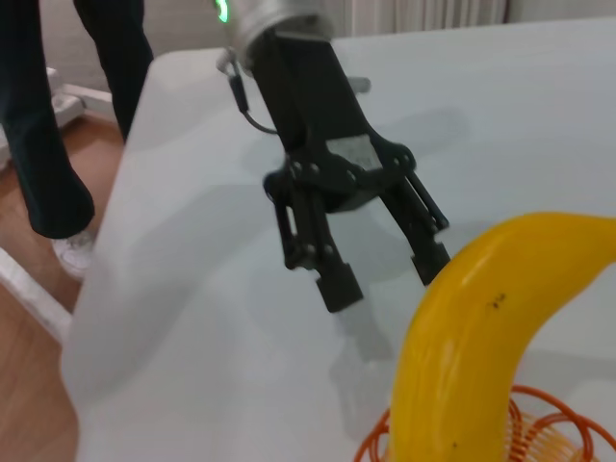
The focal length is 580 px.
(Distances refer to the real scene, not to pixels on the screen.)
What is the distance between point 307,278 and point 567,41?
382 mm

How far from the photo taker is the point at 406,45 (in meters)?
0.587

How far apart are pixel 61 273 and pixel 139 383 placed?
1.145m

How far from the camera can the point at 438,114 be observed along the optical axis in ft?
1.628

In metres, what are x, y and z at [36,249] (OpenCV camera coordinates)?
(-0.674, 0.042, 1.426)

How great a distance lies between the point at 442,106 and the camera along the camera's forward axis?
0.504m

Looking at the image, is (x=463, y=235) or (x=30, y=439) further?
(x=30, y=439)

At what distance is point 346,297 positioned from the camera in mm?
245

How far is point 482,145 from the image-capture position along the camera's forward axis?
460 millimetres

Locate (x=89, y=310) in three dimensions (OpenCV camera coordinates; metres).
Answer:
(-0.140, 0.049, 0.366)

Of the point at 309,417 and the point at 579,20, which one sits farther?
the point at 579,20

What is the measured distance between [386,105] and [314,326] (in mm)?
245

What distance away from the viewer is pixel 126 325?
0.355 meters

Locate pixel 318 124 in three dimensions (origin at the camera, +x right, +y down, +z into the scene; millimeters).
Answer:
(2, -51, 276)

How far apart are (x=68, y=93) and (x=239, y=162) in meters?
1.501

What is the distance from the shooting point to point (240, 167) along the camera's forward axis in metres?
0.461

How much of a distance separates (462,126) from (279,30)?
23.8 cm

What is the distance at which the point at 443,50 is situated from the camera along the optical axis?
0.573m

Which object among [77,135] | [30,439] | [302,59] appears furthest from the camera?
[77,135]

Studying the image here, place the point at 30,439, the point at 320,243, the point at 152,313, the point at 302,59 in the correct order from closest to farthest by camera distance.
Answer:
1. the point at 320,243
2. the point at 302,59
3. the point at 152,313
4. the point at 30,439

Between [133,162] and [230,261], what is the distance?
14.8 centimetres

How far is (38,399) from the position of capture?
3.705 feet

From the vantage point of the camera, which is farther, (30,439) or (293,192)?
(30,439)
